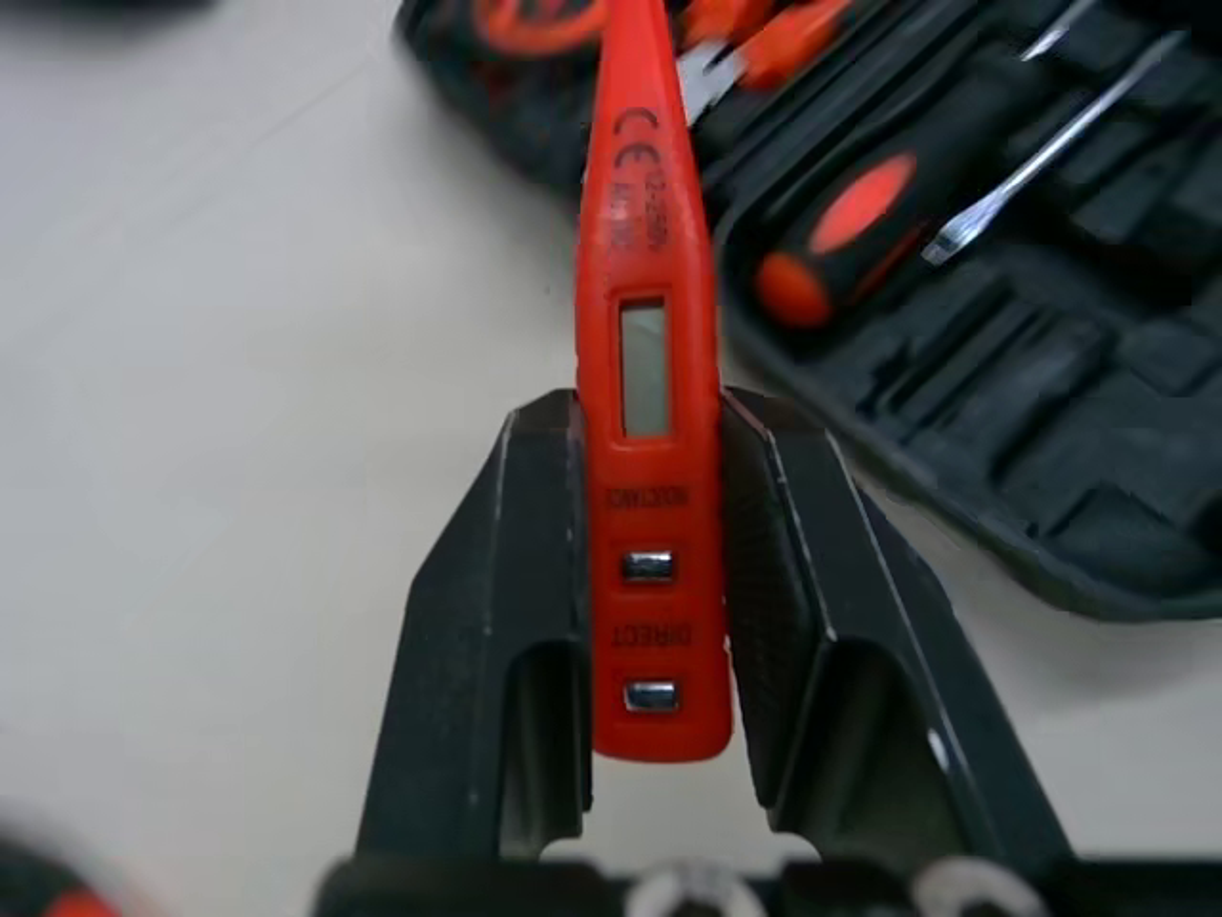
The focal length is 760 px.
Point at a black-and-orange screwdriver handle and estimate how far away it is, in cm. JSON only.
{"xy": [642, 249], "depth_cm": 8.8}
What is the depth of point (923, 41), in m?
0.211
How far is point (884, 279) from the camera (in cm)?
19.9
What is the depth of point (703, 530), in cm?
8.2
